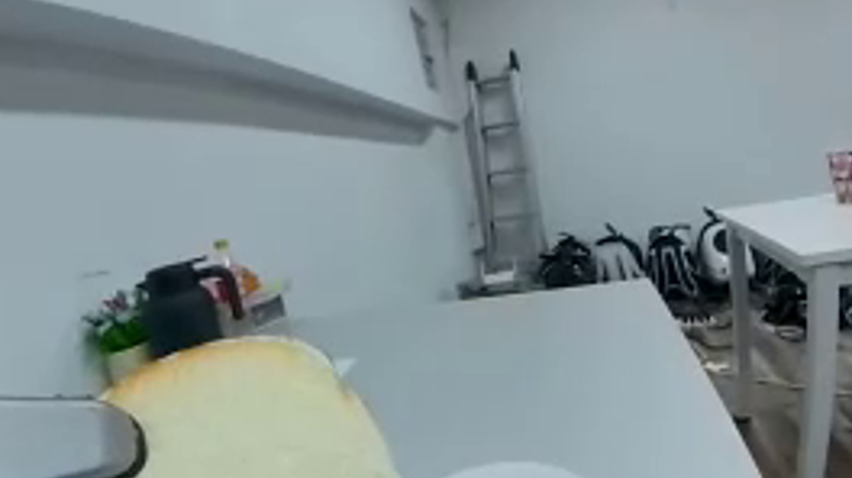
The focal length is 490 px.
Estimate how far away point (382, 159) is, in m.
2.353
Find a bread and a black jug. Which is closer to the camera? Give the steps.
Bread: at (253, 421), depth ≈ 15.8 cm
Black jug: at (182, 318), depth ≈ 82.4 cm
Comparison: 15.8 < 82.4
Answer: bread
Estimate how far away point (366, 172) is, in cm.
215.2
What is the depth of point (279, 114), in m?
1.584
